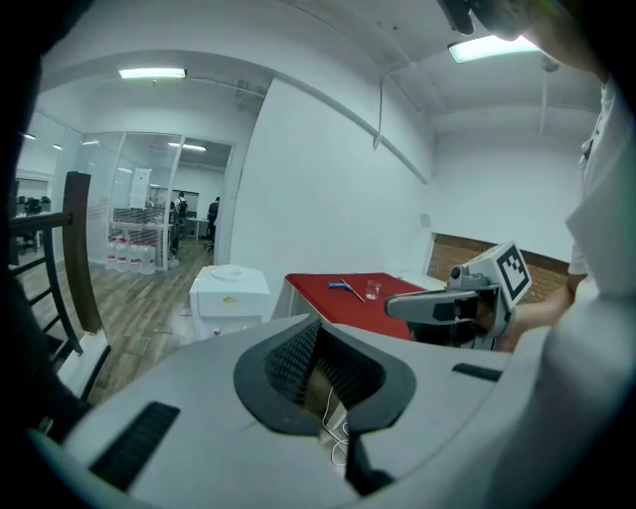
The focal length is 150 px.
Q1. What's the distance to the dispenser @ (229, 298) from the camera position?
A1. About 481 millimeters.

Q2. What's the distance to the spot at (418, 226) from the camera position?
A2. About 1911 millimeters.

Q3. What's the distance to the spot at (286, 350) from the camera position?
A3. About 74 millimeters.

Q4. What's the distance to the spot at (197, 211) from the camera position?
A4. About 4085 millimeters.

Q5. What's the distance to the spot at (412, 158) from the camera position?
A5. About 1526 millimeters.

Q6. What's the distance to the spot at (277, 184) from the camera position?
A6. About 893 millimeters.

